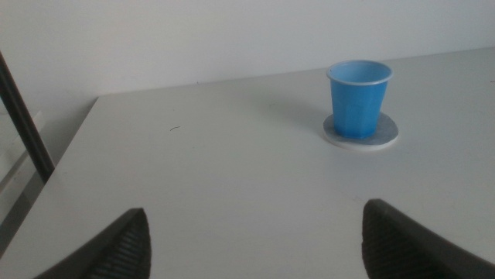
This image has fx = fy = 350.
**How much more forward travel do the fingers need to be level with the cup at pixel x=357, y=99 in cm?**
Around 29.0 cm to go.

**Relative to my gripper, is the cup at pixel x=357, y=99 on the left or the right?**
Right, as far as I can tell.

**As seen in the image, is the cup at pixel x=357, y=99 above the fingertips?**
Yes.

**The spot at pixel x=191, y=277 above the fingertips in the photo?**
No.

